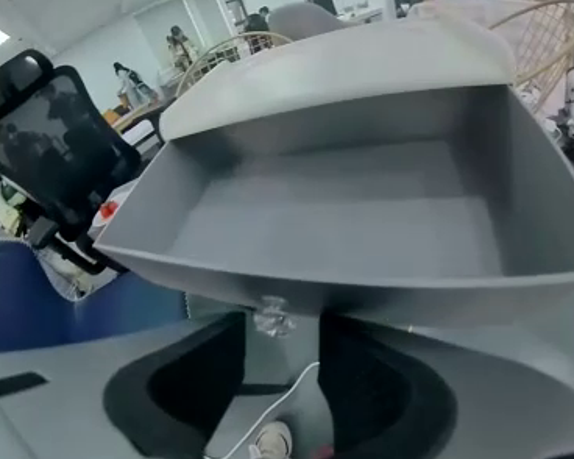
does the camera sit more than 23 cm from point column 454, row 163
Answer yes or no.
no
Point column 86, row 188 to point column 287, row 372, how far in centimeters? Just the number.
99.5
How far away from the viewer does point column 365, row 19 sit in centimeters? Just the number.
179.4
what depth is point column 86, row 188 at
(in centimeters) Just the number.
74.9
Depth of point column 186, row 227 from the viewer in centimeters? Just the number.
18.3
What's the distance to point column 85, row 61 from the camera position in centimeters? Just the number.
352.3
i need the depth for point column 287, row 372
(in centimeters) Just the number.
71.2
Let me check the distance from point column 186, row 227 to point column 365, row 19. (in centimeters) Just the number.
281.5
